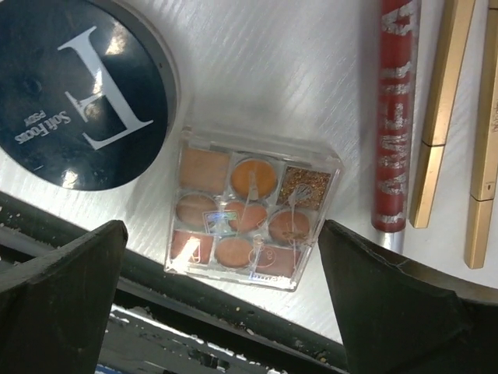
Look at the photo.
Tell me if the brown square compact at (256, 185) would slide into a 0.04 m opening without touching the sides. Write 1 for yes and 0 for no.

0

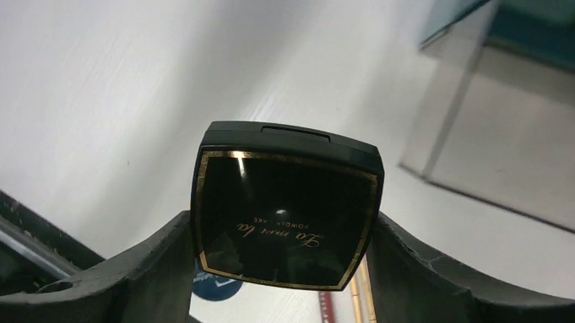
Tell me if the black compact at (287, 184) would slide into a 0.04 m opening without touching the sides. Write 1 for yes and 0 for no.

0

